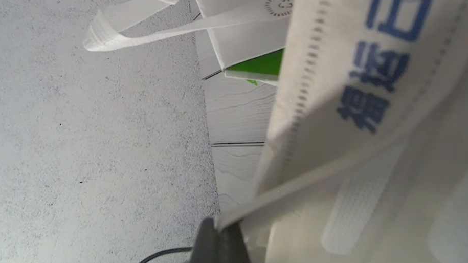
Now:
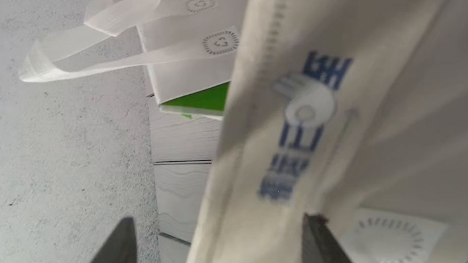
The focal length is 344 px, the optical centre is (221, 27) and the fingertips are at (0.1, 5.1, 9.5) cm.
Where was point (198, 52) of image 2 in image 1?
[260, 15]
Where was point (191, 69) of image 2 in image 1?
[254, 32]
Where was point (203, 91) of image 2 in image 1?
[267, 55]
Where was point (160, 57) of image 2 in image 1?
[221, 21]
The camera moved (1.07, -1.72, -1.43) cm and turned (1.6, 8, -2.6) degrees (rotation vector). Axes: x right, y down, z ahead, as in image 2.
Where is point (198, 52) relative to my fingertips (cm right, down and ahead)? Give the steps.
Same point in image 1: (260, 15)
Lens distortion: small, but non-square pixels can throw off triangulation
Depth ~ 24.3 cm
Right of the camera = (x - centre x) * depth / focal length = (198 - 221) * 24.3 / 344 = -1.6 cm
Down from the camera = (y - centre y) * depth / focal length = (52 - 27) * 24.3 / 344 = 1.8 cm
From the fingertips = (right, down, depth) - fingertips = (-1.6, 1.8, 24.3) - (0.1, 5.1, 9.5) = (-1.7, -3.3, 14.8) cm
Between the fingers? no
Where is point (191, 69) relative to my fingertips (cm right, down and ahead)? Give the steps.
Same point in image 1: (254, 32)
Lens distortion: small, but non-square pixels can throw off triangulation
Depth ~ 23.4 cm
Right of the camera ~ -2.0 cm
Down from the camera ~ 2.7 cm
From the fingertips = (right, down, depth) - fingertips = (-2.0, 2.7, 23.4) - (0.1, 5.1, 9.5) = (-2.1, -2.4, 13.9) cm
Between the fingers? no
